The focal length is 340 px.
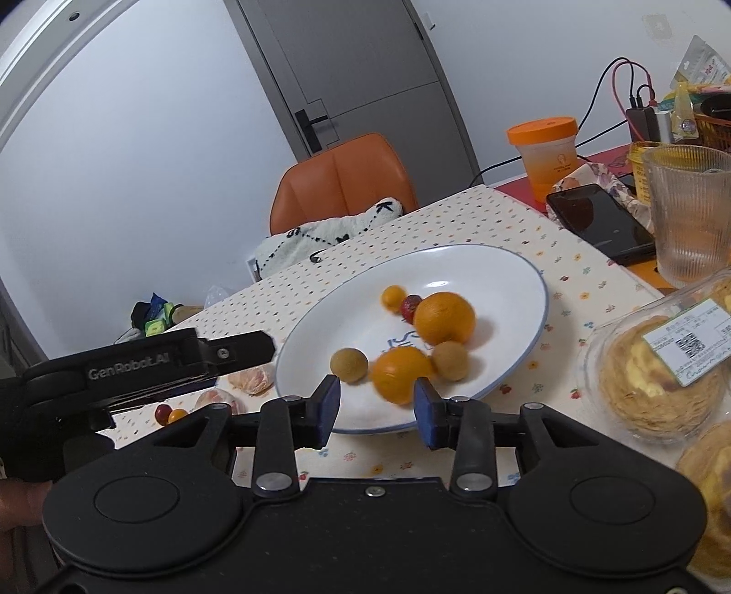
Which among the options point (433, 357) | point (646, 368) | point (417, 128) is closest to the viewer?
point (646, 368)

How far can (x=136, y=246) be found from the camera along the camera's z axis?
5.452 feet

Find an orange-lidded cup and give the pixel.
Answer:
(546, 156)

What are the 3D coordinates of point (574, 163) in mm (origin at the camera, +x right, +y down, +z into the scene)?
(265, -184, 373)

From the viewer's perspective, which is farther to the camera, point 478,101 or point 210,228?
point 210,228

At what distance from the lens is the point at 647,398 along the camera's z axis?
11.0 centimetres

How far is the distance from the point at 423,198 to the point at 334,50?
949 mm

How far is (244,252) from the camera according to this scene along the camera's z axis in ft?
5.892

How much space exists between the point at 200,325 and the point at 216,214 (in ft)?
4.470

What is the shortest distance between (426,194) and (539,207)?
1.450m

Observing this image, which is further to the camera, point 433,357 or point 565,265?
point 565,265

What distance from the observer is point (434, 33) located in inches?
50.86

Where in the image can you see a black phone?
[599, 224]

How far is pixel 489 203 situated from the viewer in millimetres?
477

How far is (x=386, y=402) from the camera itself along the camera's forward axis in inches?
8.92

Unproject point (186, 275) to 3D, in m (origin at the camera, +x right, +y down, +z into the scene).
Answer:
(-1.119, -0.152, 1.794)

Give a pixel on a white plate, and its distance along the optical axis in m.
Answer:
(320, 320), 0.307 m

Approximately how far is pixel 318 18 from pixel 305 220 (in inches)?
48.16

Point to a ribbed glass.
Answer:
(690, 215)

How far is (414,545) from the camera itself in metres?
0.042

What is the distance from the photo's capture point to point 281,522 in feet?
0.151
